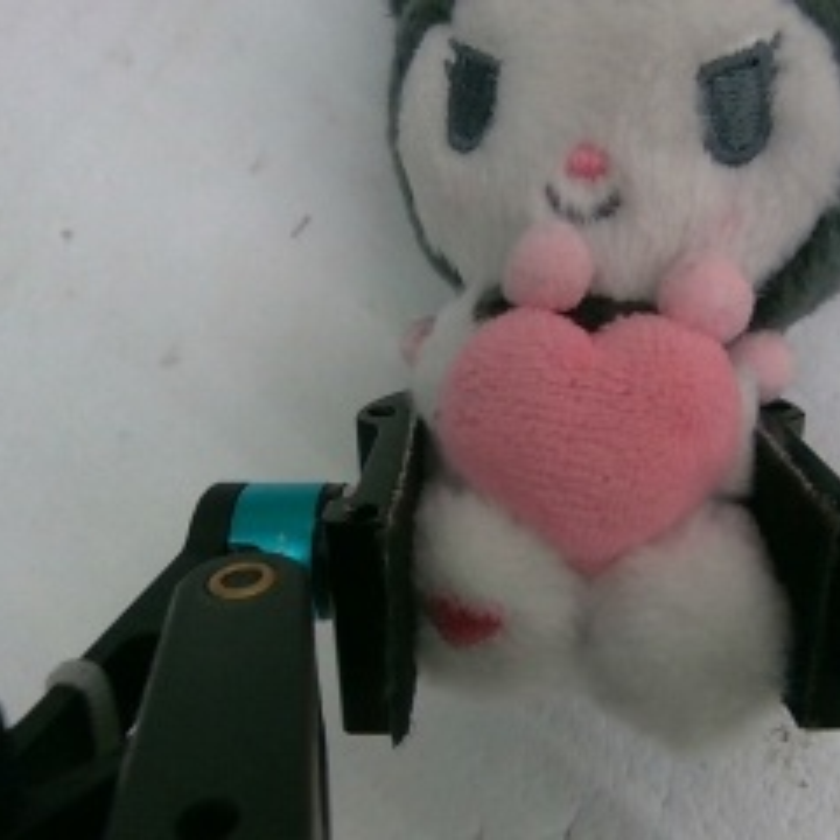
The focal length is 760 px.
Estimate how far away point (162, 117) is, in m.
0.143
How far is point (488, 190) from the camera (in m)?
0.084
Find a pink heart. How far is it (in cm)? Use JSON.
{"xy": [589, 421], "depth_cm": 7.7}
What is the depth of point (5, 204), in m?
0.143
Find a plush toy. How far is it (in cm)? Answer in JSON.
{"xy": [649, 145], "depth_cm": 7.9}
